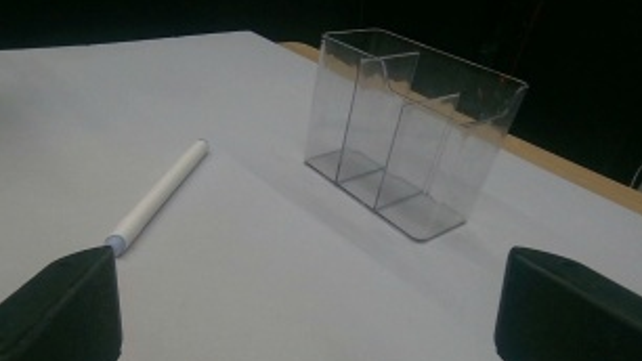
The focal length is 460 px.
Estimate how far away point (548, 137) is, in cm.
184.0
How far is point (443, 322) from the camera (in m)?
0.25
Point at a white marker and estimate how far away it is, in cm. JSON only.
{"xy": [129, 227], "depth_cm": 27.2}
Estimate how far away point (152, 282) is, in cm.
25.1
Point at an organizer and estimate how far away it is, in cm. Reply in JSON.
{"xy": [412, 114], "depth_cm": 27.6}
